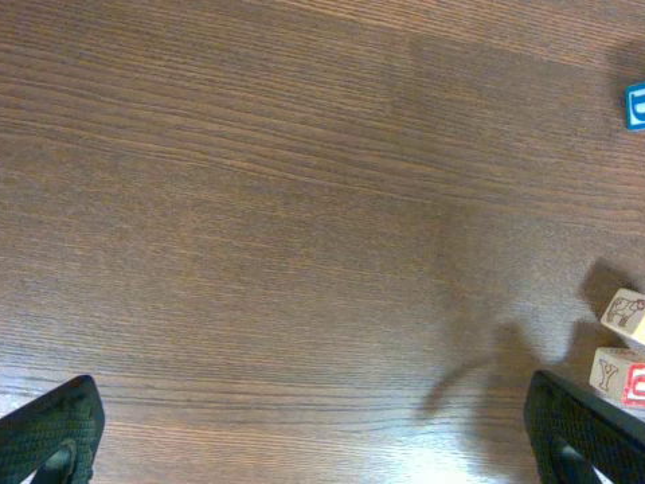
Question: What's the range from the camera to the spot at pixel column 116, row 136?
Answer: 0.264 metres

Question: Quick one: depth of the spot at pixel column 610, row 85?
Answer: 0.300 metres

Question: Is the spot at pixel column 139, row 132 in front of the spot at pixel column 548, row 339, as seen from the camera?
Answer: yep

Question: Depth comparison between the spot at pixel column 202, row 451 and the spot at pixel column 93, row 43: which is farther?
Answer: the spot at pixel column 202, row 451

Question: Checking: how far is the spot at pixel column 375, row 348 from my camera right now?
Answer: 0.304 metres

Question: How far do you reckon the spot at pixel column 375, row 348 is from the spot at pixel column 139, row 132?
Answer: 0.210 metres

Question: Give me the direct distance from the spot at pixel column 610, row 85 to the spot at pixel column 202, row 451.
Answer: 0.378 metres

